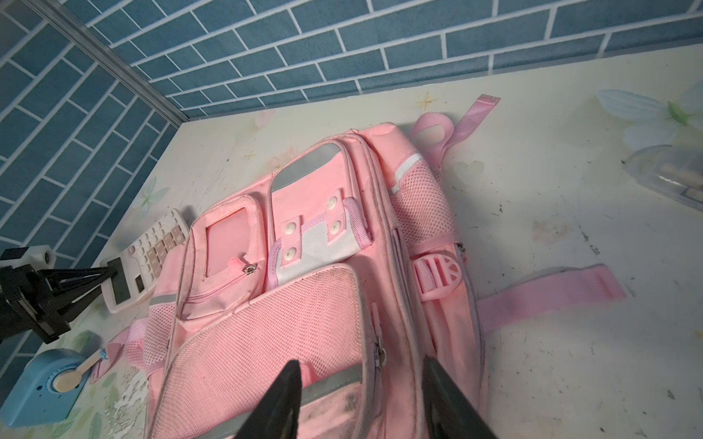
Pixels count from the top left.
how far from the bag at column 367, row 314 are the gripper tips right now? Around 74 mm.
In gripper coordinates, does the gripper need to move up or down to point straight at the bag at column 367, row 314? Down.
